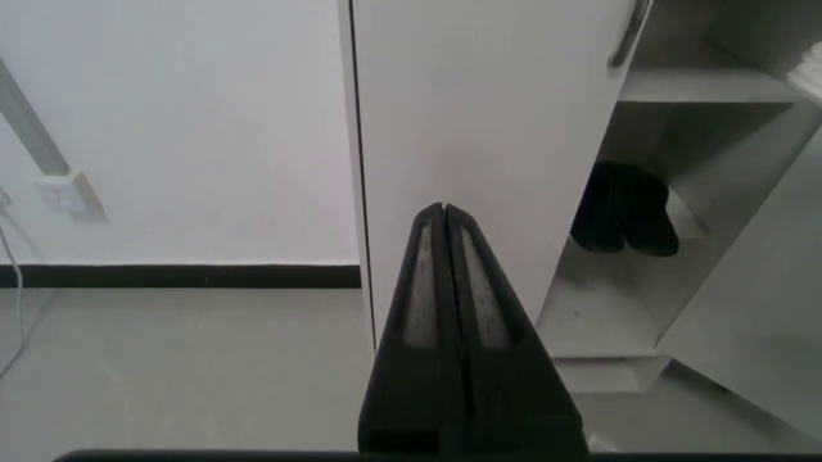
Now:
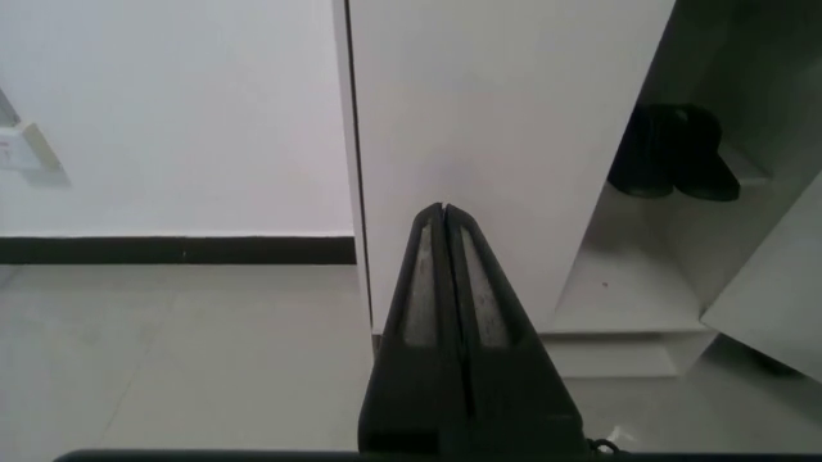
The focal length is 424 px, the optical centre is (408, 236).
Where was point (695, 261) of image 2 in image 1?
[653, 295]
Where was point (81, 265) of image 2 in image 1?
[114, 288]
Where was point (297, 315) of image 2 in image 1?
[308, 336]
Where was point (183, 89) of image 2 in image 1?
[212, 145]
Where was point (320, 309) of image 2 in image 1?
[328, 331]
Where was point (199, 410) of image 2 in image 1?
[225, 421]
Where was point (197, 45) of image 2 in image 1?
[226, 111]
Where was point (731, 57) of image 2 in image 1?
[681, 125]
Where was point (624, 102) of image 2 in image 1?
[576, 190]
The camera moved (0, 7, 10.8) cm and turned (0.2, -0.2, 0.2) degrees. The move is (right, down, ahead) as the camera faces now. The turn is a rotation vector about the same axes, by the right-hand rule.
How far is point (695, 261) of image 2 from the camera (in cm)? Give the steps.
Same point in image 1: (653, 295)
Lens distortion: small
Without the rotation = (653, 295) rotated by (-0.2, 0.2, -0.2) degrees = (655, 296)
Shift in x = 655 - 695 = -40 px
Pixels from centre = 655 - 408 = 247 px
Depth = (focal length * move right - pixels from centre * move ahead) / shift = (424 * 0 - 247 * 10.8) / (-40) = (0 - 2667.6) / (-40) = -2667.6 / (-40) = 66.7 cm
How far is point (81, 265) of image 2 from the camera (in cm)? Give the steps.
Same point in image 1: (114, 288)
Lens distortion: small
Without the rotation = (114, 288) rotated by (-0.2, 0.2, -0.2) degrees = (116, 290)
Shift in x = 116 - 81 = 35 px
Pixels from centre = 116 - 408 = -292 px
Depth = (focal length * move right - pixels from centre * move ahead) / shift = (424 * 0 - (-292) * 10.8) / 35 = (0 - (-3153.6)) / 35 = 3153.6 / 35 = 90.1 cm
